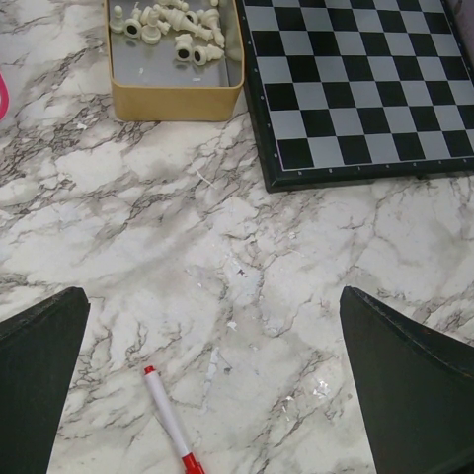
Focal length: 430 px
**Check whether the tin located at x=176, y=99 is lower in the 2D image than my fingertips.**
no

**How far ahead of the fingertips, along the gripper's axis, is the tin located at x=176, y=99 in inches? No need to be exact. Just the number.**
10

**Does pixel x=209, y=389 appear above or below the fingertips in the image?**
below

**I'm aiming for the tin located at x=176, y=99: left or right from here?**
left

